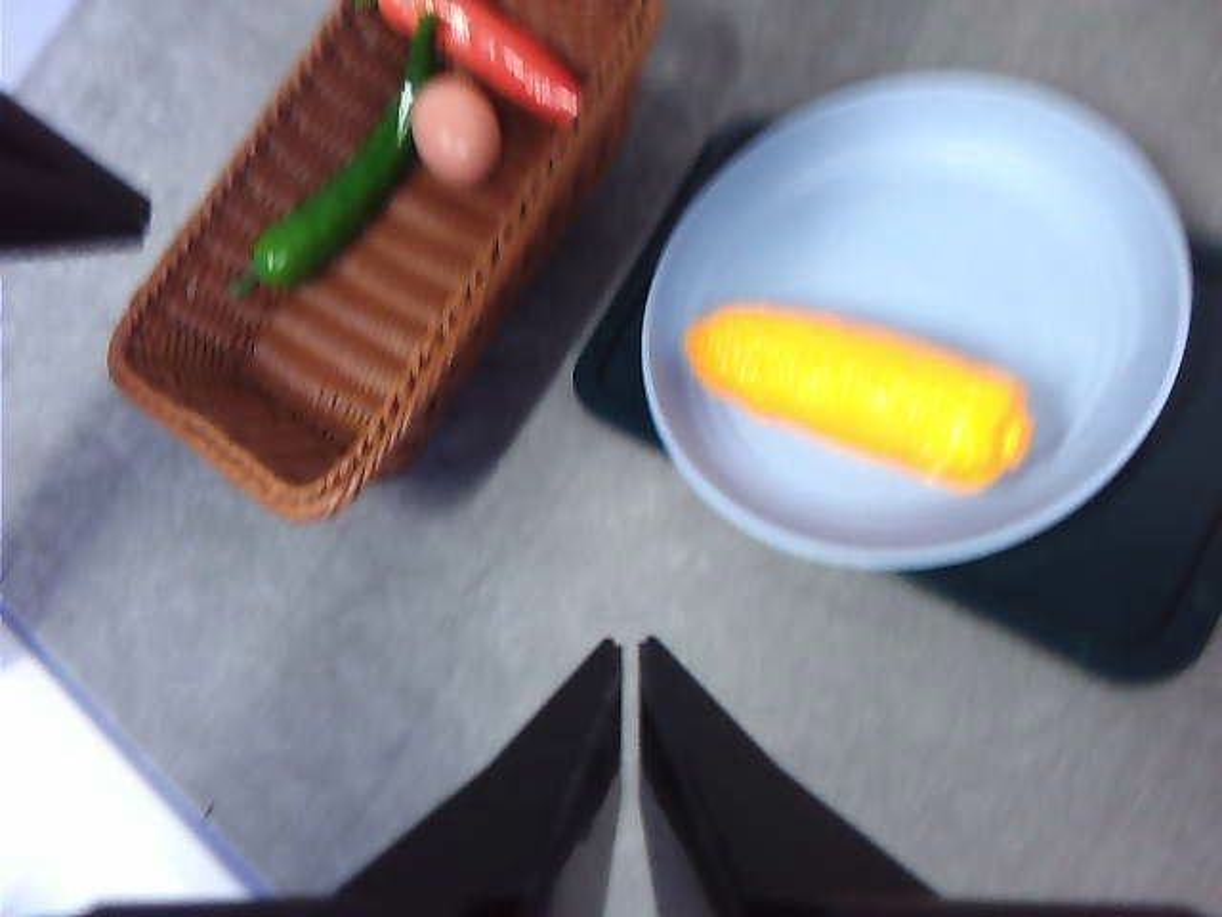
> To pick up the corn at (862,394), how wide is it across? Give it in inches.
1.8 inches.
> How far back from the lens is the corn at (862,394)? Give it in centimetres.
30.8 centimetres.
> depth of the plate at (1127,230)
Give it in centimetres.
31.8 centimetres.
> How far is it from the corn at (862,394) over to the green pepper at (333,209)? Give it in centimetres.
30.2 centimetres.
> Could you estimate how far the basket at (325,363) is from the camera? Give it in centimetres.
45.8 centimetres.
